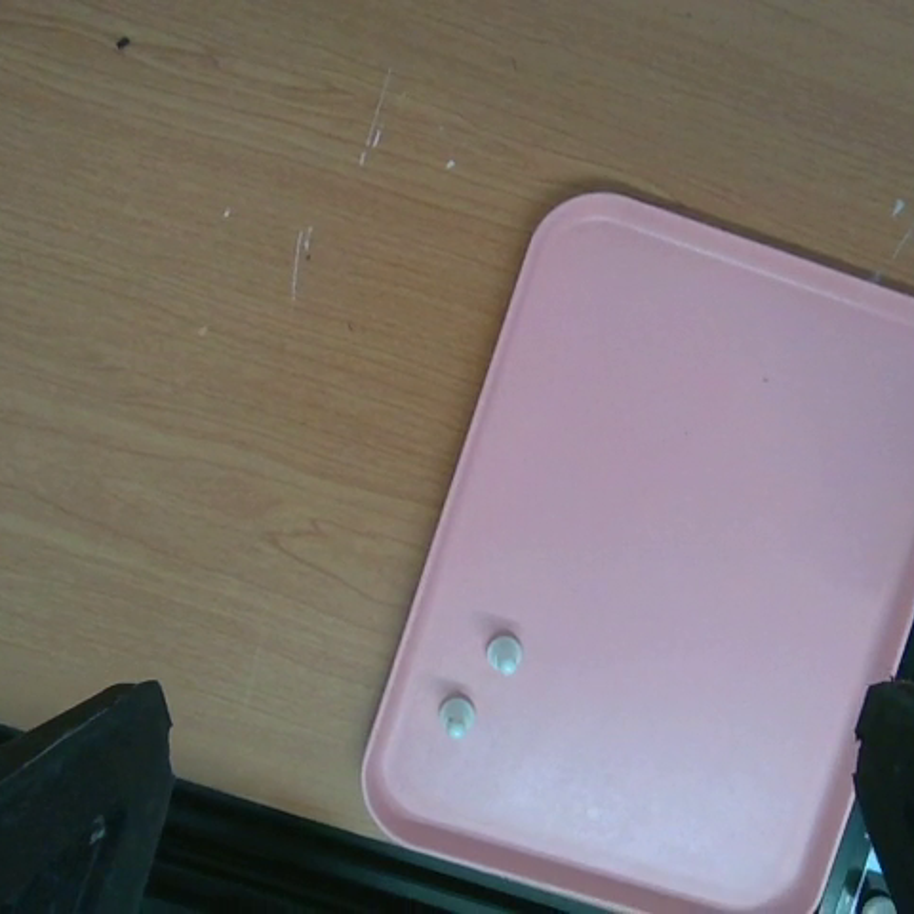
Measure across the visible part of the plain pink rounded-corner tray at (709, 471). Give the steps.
Physical span ≈ 21.9 cm
Edges: (448, 499), (901, 647)
Apparent span = √((901 − 448)² + (647 − 499)²) = 477 px
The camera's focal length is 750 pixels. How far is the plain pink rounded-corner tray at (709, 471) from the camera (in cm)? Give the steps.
Depth = focal length × physical span ÷ apparent span = 750 × 21.9 ÷ 477 = 34.4 cm
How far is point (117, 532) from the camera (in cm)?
33.3
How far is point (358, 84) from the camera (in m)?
0.34
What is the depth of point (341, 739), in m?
0.34
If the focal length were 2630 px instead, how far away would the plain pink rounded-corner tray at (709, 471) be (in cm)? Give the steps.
Depth = focal length × physical span ÷ apparent span = 2630 × 21.9 ÷ 477 = 120.7 cm
